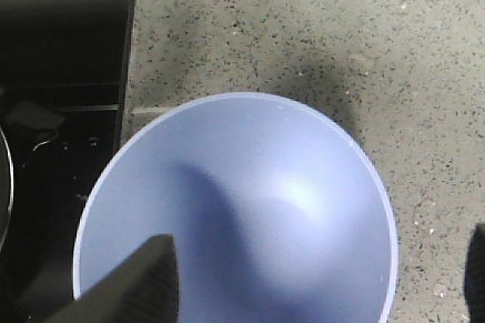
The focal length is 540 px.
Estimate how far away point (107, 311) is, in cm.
8.3
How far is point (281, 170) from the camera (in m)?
0.317
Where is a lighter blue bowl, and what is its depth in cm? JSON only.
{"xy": [272, 202], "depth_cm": 31.7}
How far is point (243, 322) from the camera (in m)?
0.284
